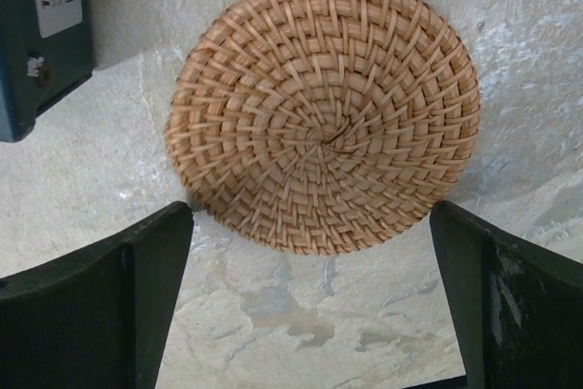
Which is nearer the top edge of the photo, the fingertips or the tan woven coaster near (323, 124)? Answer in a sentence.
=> The tan woven coaster near (323, 124) is closer to the top edge than the fingertips.
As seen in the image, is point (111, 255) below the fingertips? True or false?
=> True.
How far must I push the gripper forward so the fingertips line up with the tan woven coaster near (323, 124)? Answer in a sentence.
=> Only counting the approach direction, the tan woven coaster near (323, 124) is forward of the fingertip plane by 0.4 inches.
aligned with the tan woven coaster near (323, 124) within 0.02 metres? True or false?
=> False.
